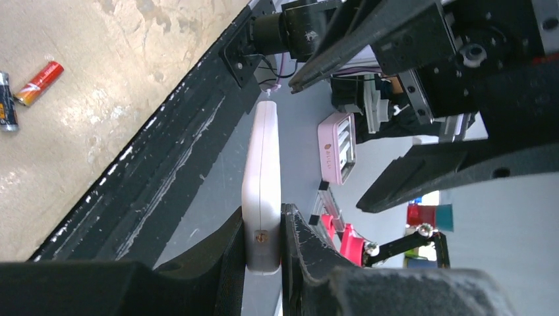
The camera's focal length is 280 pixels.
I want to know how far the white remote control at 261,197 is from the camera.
About 11.4 cm
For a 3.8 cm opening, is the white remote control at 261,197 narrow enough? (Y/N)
Y
